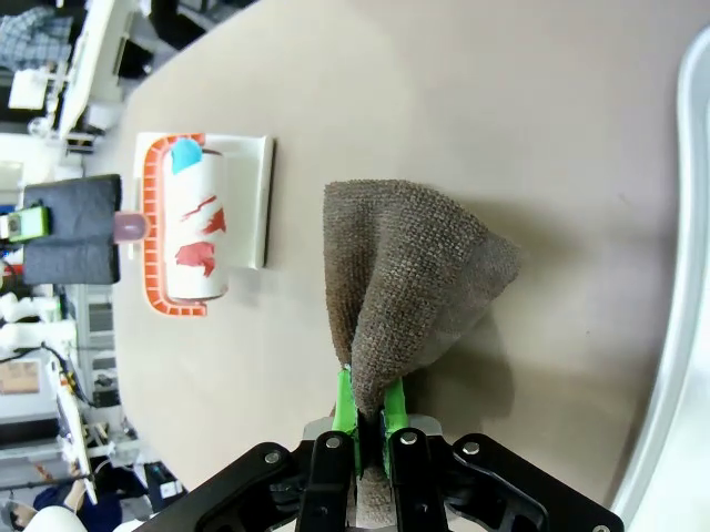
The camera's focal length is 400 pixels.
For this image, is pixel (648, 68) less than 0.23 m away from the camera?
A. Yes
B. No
A
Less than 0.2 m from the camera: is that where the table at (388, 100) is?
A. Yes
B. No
B
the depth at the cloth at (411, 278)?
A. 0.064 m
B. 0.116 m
B
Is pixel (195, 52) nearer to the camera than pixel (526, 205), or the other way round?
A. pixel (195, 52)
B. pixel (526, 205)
B
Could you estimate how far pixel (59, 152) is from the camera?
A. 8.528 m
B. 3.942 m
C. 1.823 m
B
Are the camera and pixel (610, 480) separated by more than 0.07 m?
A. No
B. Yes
B
